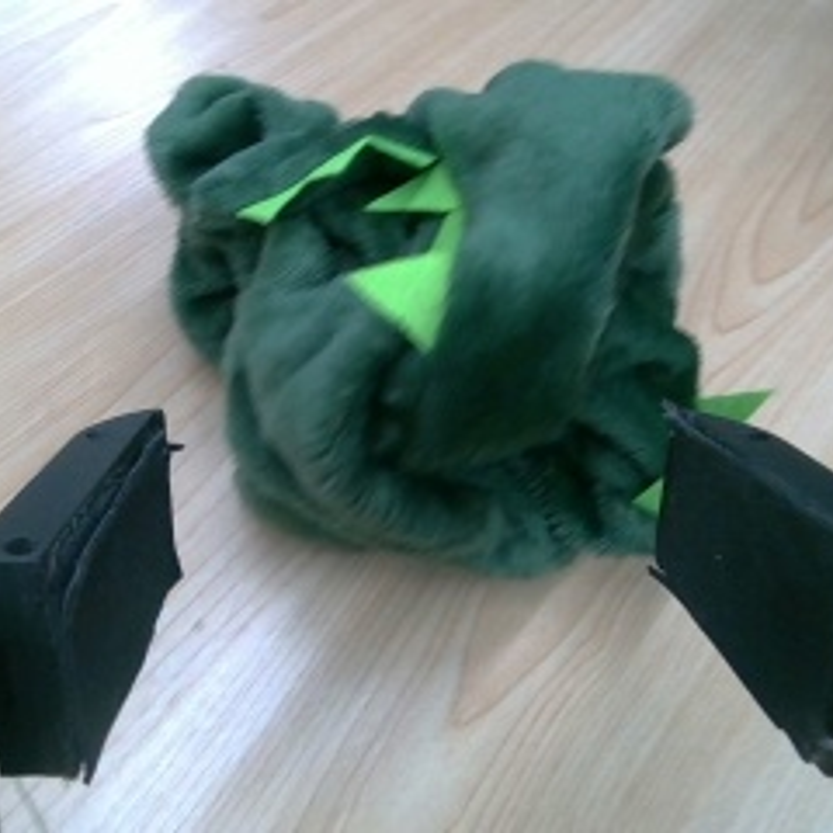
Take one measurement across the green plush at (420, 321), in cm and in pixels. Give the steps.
Actual size: about 13.1 cm
Edges: (187, 328), (673, 315)
Size in the image = sqrt((673 - 187)^2 + (328 - 315)^2) = 486 px
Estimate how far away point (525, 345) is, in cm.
14.4
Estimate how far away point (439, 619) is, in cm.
19.6
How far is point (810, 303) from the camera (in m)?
0.252
